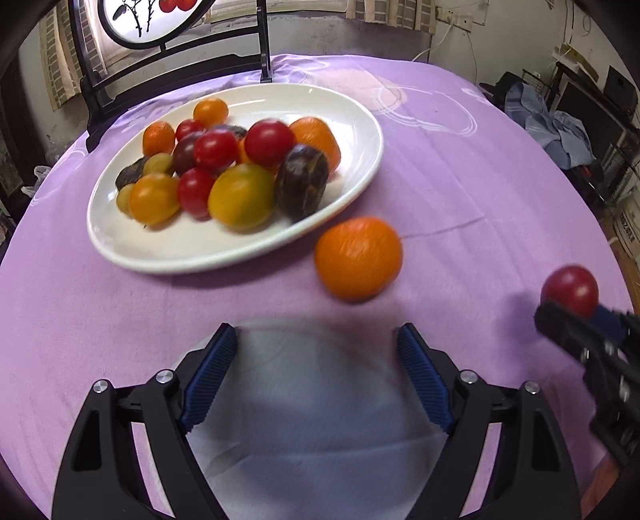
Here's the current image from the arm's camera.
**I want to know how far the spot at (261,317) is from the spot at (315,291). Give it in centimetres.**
Around 3.3 centimetres

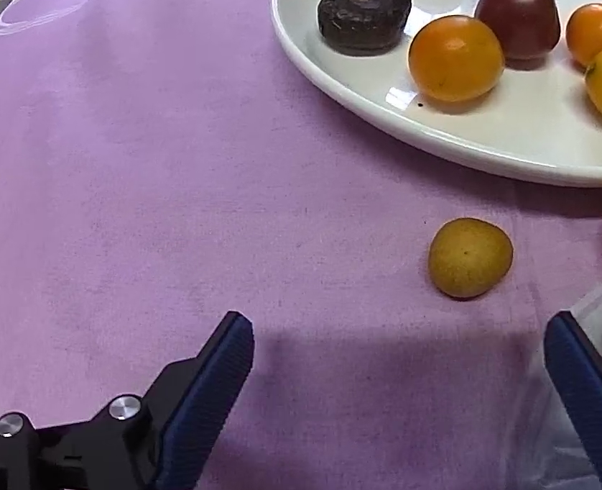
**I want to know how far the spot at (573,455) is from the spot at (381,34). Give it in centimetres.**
Around 18.6 centimetres

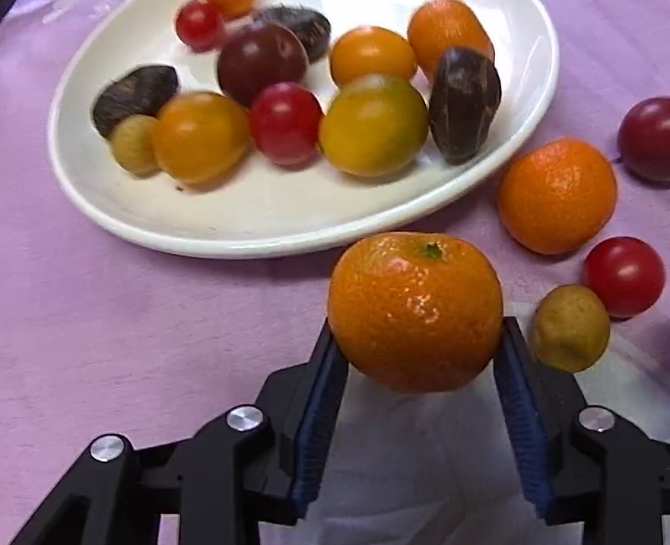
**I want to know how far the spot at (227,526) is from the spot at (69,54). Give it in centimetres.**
Around 32.8 centimetres

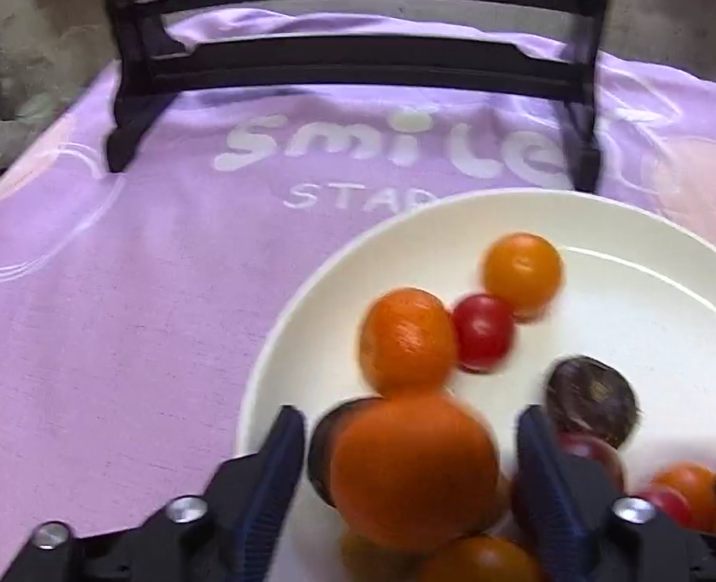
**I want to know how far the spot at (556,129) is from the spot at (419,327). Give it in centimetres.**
Around 23.3 centimetres

